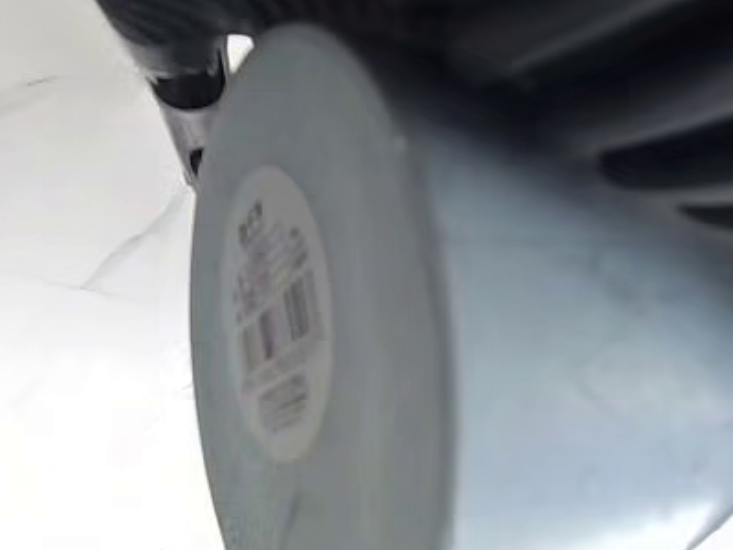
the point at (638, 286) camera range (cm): 6.1
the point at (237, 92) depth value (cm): 8.1
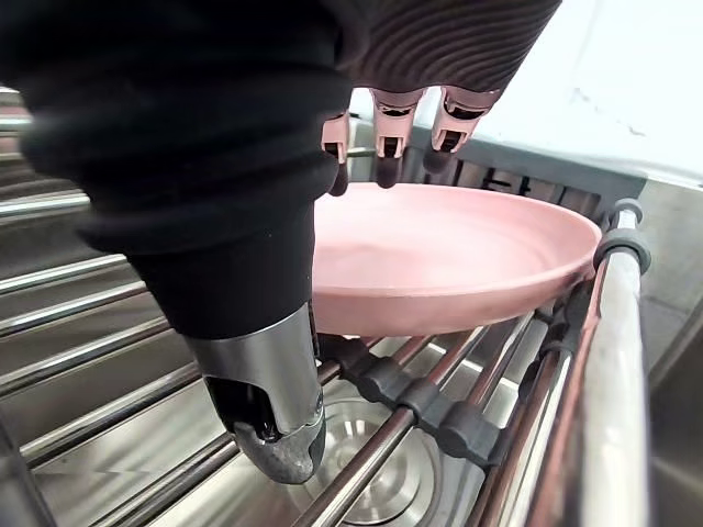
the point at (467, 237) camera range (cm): 23.6
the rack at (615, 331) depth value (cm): 7.5
